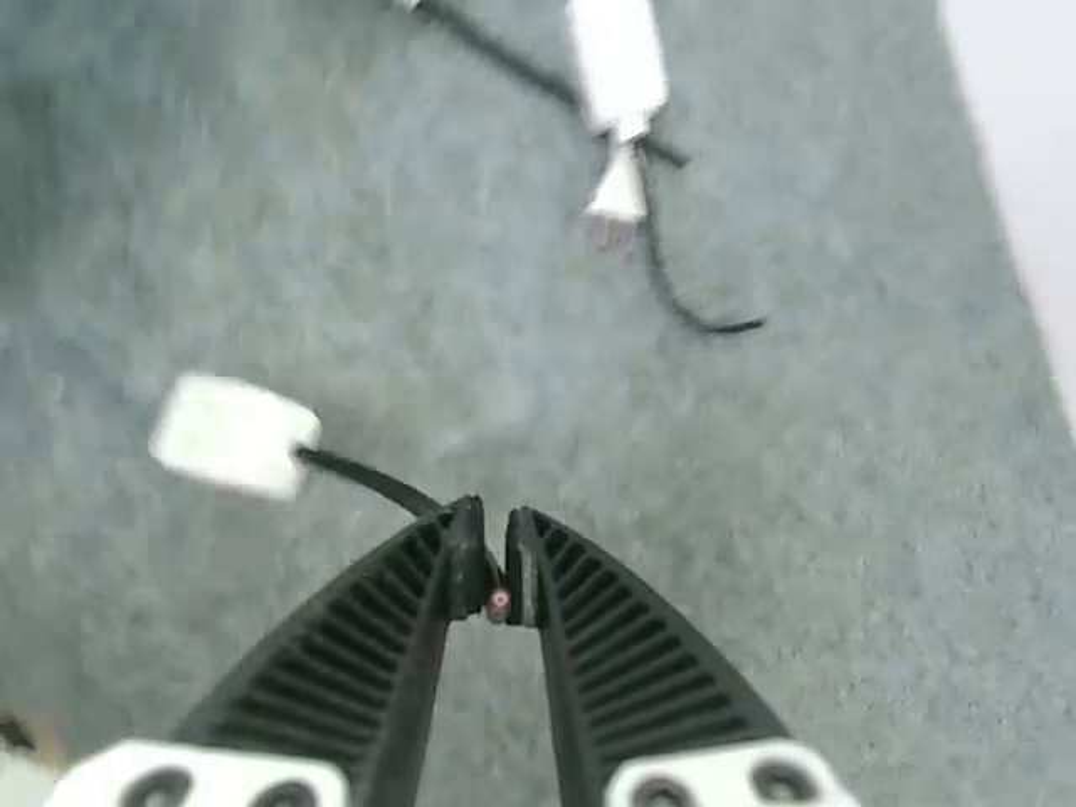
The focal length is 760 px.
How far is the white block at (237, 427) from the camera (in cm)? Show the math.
True size ≈ 3.8 cm
Opposite edges: (217, 485), (253, 385)
Size in the image = sqrt((253 - 217)^2 + (485 - 385)^2) = 106 px
Distance = focal length * true size / size in the image = 760 * 3.8 / 106 = 27.2 cm
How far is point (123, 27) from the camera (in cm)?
25.5
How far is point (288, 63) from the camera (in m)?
0.277
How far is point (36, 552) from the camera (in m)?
0.253
